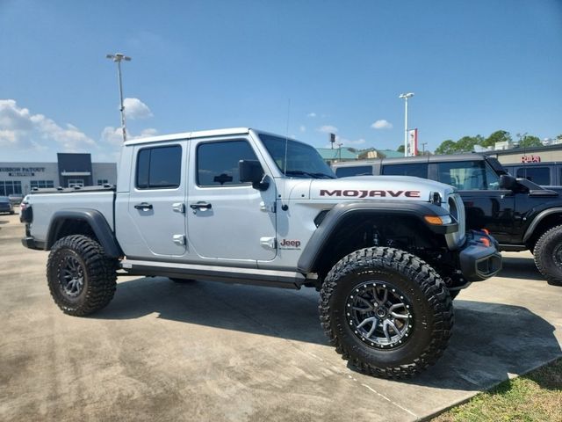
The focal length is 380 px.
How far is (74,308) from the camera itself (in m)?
4.36

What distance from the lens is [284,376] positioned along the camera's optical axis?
2.92 m

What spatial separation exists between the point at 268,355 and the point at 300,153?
2010mm

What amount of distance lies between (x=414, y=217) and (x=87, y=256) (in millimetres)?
3486

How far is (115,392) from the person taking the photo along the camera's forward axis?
2.72 metres

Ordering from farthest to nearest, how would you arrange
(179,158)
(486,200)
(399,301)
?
(486,200)
(179,158)
(399,301)

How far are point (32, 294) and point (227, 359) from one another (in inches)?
148

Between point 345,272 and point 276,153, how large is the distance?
137cm

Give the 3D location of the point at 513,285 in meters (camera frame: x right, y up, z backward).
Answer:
(3.33, -1.07, -5.49)

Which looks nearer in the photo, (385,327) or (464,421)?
(464,421)

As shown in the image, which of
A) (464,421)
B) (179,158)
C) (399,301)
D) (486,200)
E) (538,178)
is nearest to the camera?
(464,421)

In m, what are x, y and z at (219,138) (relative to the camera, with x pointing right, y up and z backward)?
(-0.61, 0.72, -3.80)

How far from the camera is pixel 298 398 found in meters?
2.61

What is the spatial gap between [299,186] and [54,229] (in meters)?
3.31

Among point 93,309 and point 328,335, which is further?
point 93,309

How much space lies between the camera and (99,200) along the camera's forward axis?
176 inches

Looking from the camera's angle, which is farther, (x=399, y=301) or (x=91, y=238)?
(x=91, y=238)

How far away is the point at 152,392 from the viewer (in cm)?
272

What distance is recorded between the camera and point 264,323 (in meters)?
4.09

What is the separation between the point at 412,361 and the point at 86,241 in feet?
12.0

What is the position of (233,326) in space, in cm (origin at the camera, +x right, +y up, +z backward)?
(-50, -122, -404)

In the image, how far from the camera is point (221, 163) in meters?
3.78

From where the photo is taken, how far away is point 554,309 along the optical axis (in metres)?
4.34
